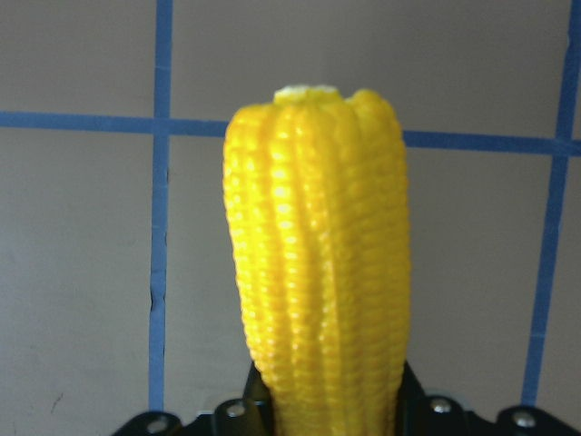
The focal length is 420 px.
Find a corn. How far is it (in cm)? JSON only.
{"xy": [315, 181], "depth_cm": 10.6}
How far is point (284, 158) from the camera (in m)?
0.11
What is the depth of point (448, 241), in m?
0.26
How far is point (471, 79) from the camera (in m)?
0.24
